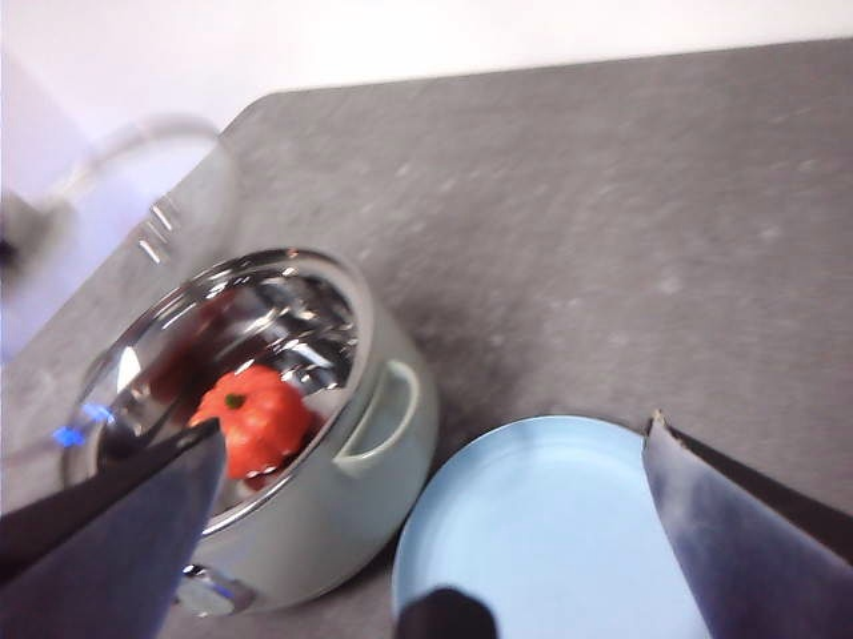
Image-frame vertical shift to point the jaws at the blue plate near (537,522) ... Down.
forward distance from the jaw tips along the gripper's pointing direction to the blue plate near (537,522) ... 8.1 inches.
the blue plate near (537,522) left-right relation to gripper ... Right.
